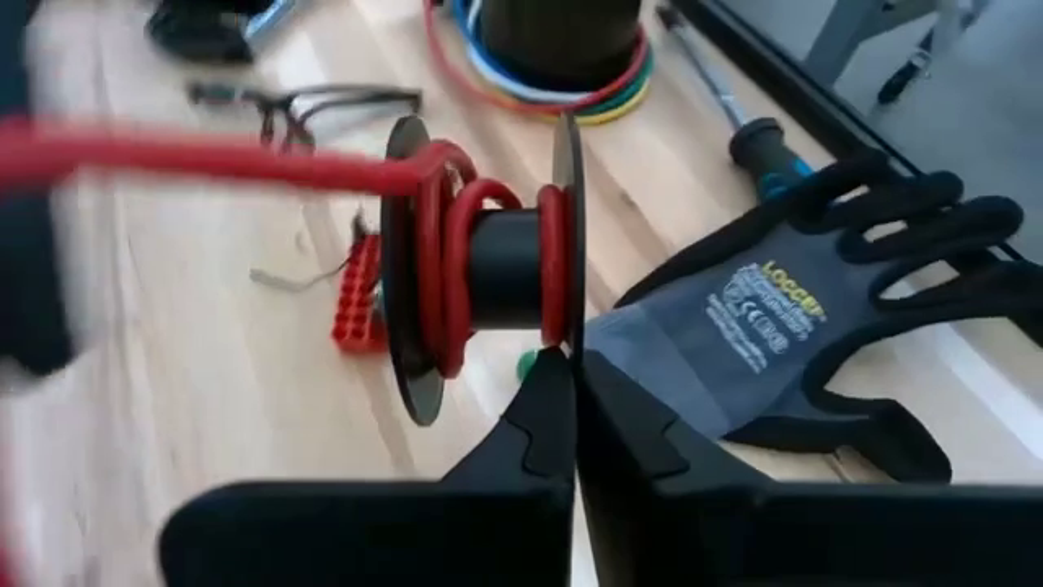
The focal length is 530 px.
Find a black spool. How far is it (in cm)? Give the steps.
Location: (488, 268)
Edges: (504, 211), (504, 328)
Apparent size = 328 - 211 = 117 px
True size ~ 2.5 cm
Distance = focal length * true size / apparent size = 530 * 2.5 / 117 = 11.3 cm
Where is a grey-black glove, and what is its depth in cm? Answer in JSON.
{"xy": [783, 310], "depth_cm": 24.2}
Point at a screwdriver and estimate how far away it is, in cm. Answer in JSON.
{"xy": [766, 147], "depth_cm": 29.8}
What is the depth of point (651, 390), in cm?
23.0
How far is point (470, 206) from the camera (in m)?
0.110
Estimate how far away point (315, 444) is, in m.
0.228
